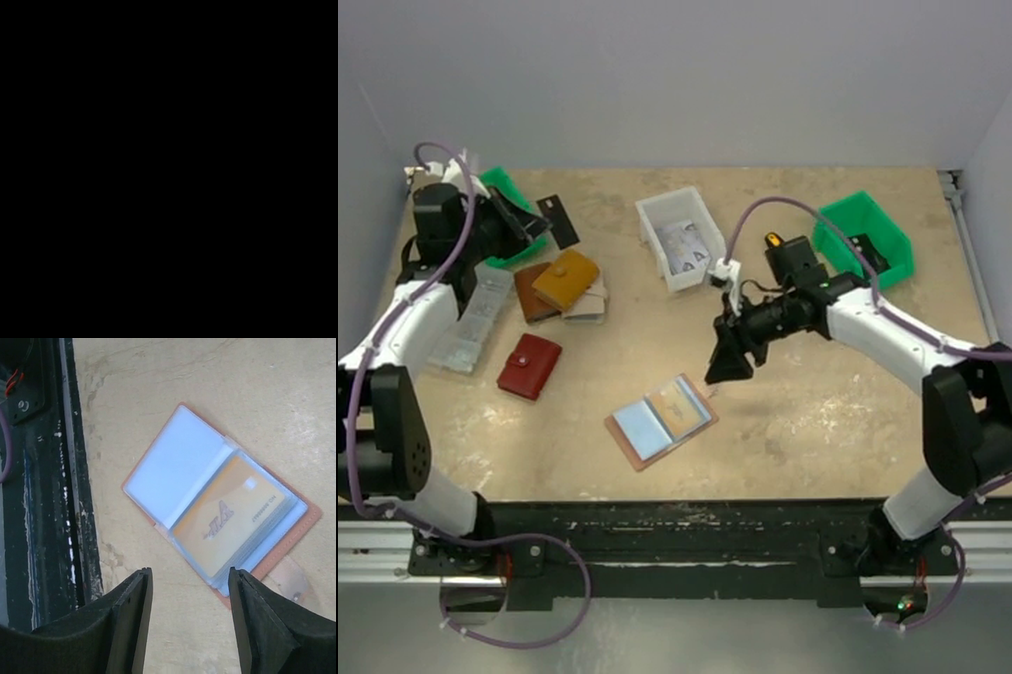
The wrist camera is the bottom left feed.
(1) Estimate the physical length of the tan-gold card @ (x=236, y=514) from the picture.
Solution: around 8.5 cm
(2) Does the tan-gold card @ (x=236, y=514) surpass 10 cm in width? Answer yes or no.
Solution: no
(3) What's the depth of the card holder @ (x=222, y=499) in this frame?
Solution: around 24.4 cm
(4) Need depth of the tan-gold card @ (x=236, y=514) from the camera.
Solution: around 23.6 cm
